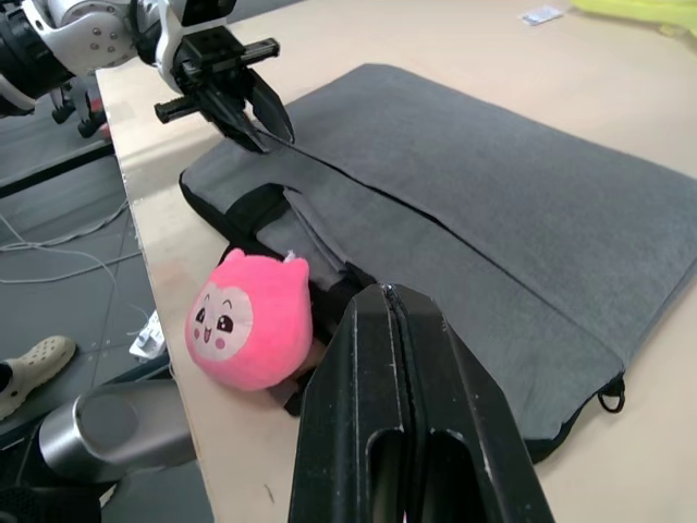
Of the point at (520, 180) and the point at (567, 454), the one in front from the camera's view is the point at (567, 454).
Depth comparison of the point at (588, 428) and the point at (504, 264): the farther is the point at (504, 264).
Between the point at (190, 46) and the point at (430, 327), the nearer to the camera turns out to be the point at (430, 327).
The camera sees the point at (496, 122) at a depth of 390 mm.
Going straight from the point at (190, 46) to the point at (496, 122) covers 267 mm.
